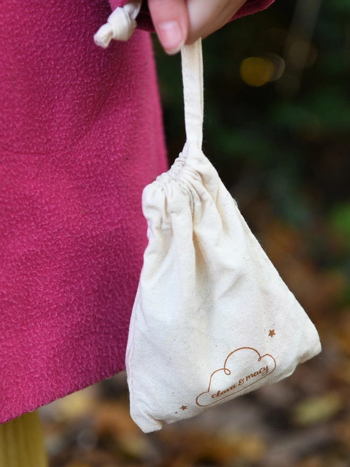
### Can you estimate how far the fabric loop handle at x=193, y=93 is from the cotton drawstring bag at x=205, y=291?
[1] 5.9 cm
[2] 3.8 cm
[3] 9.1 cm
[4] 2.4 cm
3

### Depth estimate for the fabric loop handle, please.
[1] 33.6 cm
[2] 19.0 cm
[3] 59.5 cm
1

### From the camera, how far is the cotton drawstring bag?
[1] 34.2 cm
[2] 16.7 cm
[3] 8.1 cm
1

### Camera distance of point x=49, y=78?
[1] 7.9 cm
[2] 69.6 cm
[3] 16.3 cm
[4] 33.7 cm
4

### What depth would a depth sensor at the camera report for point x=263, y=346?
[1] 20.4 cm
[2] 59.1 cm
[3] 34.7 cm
3

